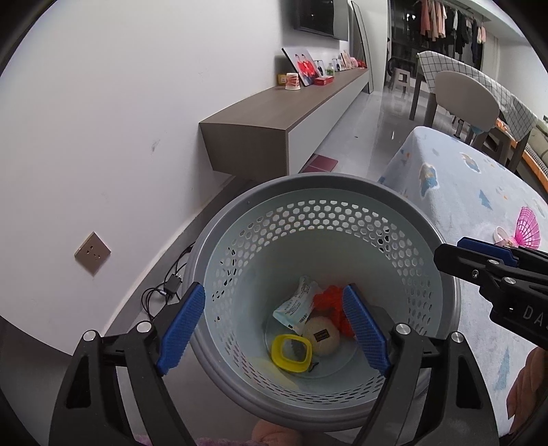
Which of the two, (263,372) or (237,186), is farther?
(237,186)

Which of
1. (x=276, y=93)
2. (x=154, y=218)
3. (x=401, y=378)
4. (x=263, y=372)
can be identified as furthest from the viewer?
(x=276, y=93)

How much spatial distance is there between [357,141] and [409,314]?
130.2 centimetres

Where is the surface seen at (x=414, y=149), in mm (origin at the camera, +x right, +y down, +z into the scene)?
(320, -184, 378)

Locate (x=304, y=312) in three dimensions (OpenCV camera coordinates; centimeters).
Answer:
(5.4, 14.8, 35.6)

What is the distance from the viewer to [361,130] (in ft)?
4.507

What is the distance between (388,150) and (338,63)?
99.4 cm

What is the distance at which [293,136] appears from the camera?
560 millimetres

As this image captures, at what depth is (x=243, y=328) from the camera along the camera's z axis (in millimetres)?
269

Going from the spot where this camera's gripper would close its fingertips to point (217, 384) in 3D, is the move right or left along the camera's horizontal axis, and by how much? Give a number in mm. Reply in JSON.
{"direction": "left", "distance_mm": 40}

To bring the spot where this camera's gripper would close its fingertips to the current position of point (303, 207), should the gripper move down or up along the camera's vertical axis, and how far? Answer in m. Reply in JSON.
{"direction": "up", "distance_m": 0.064}

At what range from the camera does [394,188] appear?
1.672 feet

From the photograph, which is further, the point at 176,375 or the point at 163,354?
the point at 176,375

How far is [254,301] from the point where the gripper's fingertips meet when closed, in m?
0.206

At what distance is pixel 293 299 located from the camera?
0.368 meters

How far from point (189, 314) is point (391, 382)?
8.9 cm

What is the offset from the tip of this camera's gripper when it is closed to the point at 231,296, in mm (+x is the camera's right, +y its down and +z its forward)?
(-53, 48, 117)

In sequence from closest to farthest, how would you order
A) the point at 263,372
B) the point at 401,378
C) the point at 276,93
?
1. the point at 401,378
2. the point at 263,372
3. the point at 276,93

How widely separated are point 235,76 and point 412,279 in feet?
2.795

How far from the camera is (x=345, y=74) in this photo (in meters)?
1.281

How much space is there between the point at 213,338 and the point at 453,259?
18.9 centimetres

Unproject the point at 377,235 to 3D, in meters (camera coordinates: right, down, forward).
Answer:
(0.140, 0.008, 0.261)

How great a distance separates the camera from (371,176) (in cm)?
98.8

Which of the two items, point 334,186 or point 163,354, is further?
point 334,186

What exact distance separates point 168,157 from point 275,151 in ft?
1.072

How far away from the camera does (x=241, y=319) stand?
0.266 m

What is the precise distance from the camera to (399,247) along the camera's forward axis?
233mm
